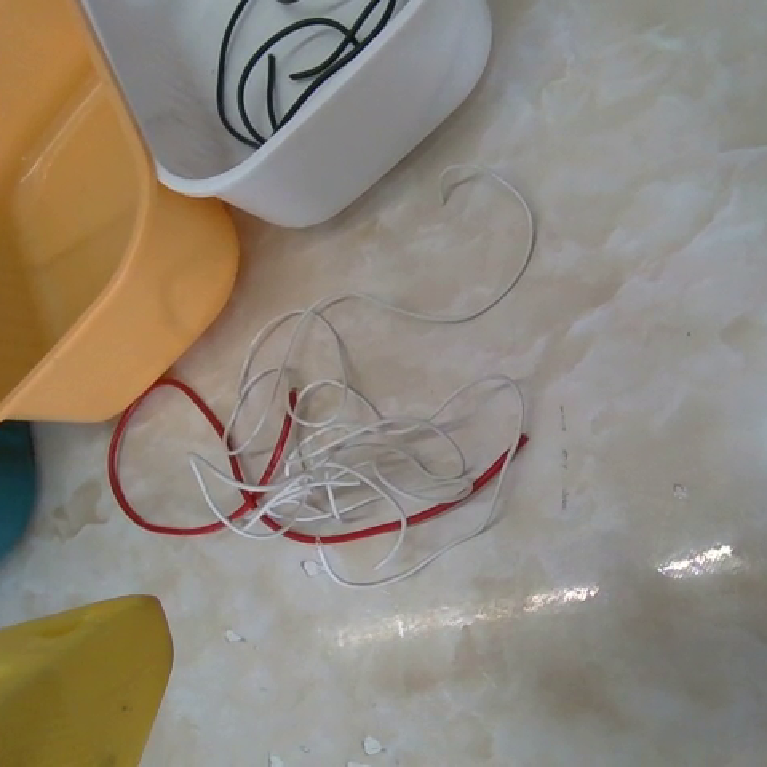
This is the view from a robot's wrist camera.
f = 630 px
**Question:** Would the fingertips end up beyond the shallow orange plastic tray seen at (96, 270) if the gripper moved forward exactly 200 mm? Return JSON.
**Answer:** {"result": false}

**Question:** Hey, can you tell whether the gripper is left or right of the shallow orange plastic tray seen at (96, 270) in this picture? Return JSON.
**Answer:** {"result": "right"}

